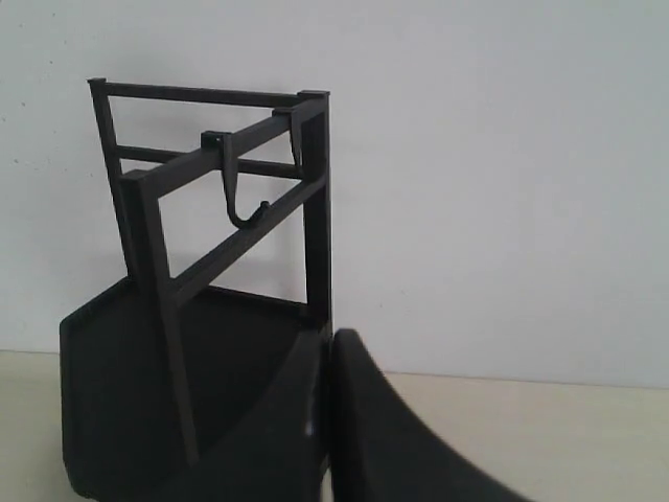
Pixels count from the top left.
Of the two, the surface at (642, 163) and the surface at (21, 218), the farther is the surface at (21, 218).
Of the surface at (377, 485) and the surface at (572, 26), nearest the camera position is the surface at (377, 485).
Measured from the camera, the surface at (230, 318) is 19.6in away.
Looking through the camera, the surface at (445, 127) is about 21.4in away.
